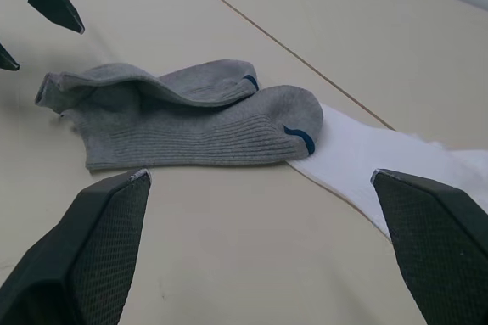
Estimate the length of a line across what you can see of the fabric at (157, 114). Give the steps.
True size ≈ 19.6 cm
Opposite edges: (69, 118), (321, 109)
Size in pixels = √((321 - 69)² + (118 - 109)²) = 252 px
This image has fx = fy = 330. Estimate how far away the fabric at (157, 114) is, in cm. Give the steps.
Distance = focal length × true size / size in pixels = 330 × 19.6 / 252 = 25.7 cm
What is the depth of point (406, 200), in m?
0.085
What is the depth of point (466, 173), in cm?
23.8
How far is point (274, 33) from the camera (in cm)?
41.1
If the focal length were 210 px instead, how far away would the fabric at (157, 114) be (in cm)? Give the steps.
Distance = focal length × true size / size in pixels = 210 × 19.6 / 252 = 16.3 cm
